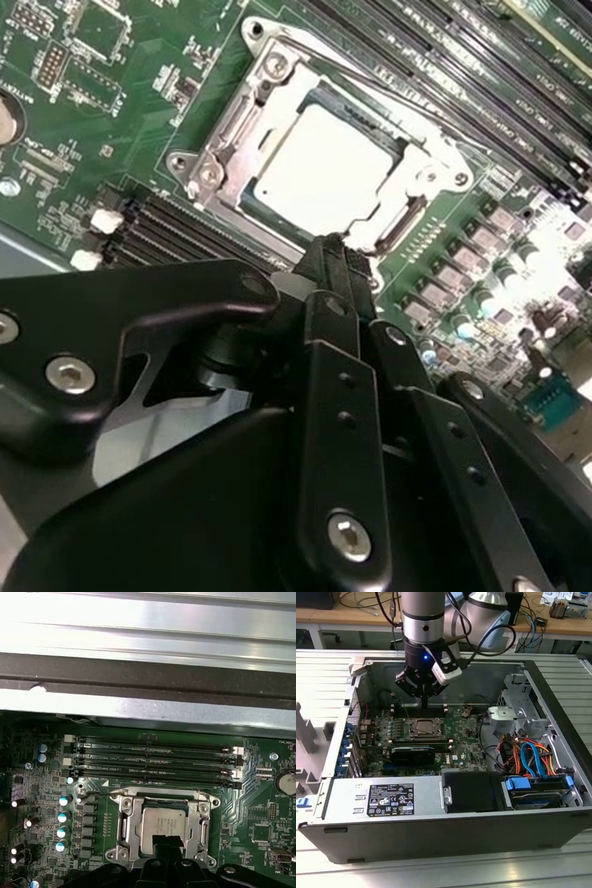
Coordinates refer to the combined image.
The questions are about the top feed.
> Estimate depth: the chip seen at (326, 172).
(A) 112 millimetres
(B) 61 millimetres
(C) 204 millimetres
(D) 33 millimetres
(C)
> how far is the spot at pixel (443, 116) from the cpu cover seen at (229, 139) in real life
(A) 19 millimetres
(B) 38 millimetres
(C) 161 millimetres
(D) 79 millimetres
(D)
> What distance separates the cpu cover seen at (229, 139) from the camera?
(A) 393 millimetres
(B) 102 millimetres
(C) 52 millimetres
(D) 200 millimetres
(D)
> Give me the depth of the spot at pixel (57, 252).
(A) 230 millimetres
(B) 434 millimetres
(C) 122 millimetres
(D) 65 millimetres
(A)
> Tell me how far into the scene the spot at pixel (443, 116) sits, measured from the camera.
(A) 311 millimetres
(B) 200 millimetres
(B)
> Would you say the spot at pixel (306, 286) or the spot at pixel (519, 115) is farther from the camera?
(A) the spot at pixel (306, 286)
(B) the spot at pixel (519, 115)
(B)
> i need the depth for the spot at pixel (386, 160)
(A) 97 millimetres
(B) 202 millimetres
(B)
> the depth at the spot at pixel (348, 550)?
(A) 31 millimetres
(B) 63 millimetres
(B)
